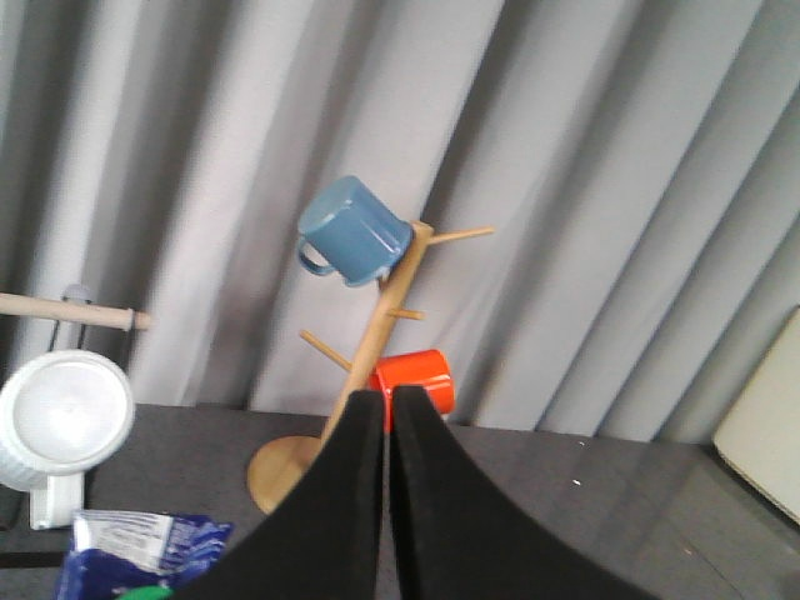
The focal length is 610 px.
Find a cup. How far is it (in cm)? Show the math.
Location: (356, 234)
Endpoints: (310, 204), (388, 273)
Apparent size = √((388 - 310)² + (273 - 204)²) = 104 px
Actual size ≈ 8.5 cm
Depth = focal length × actual size / apparent size = 610 × 8.5 / 104 = 49.9 cm
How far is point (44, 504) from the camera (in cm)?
36.5
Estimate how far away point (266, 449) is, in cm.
61.7
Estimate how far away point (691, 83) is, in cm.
69.1
